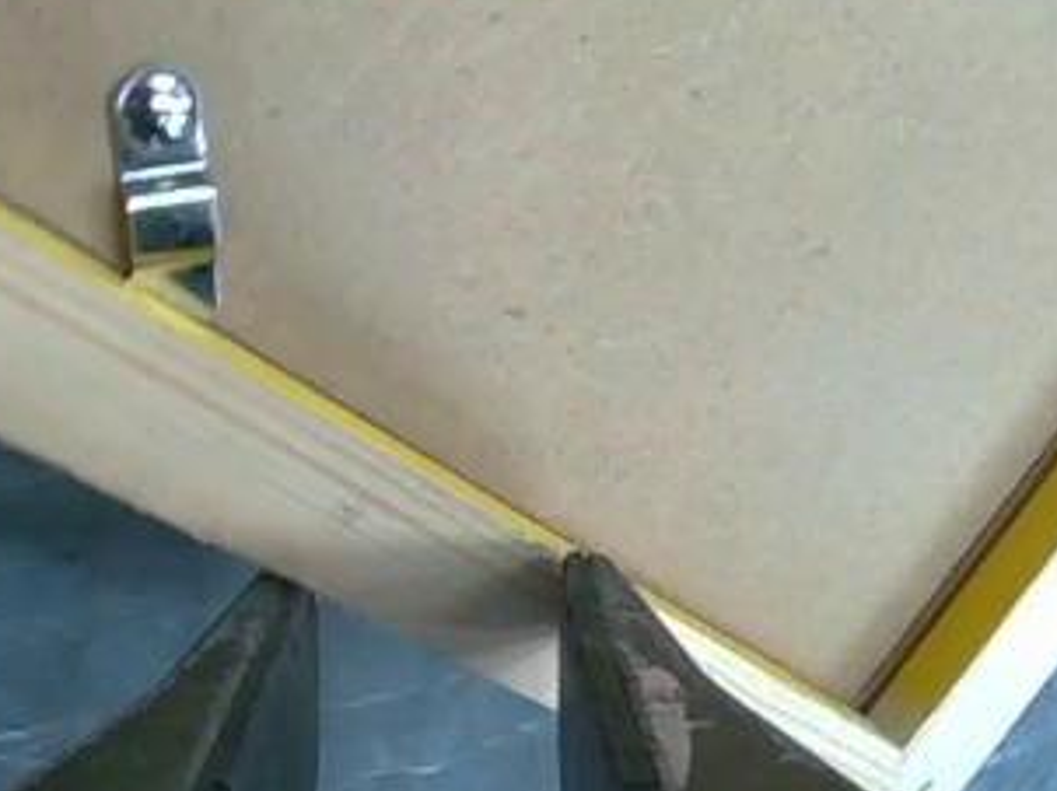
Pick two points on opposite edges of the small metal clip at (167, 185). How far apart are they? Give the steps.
Real span: about 2.0 cm
Edge pixels: (151, 69), (182, 291)
Span in the image = sqrt((182 - 151)^2 + (291 - 69)^2) = 224 px
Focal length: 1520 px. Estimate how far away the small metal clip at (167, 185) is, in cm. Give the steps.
Depth = focal length * real span / span in the image = 1520 * 2.0 / 224 = 13.6 cm
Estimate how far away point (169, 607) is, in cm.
15.5
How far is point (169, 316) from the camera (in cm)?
13.5
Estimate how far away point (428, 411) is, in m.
0.155
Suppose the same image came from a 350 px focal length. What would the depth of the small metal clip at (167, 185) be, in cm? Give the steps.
Depth = focal length * real span / span in the image = 350 * 2.0 / 224 = 3.1 cm
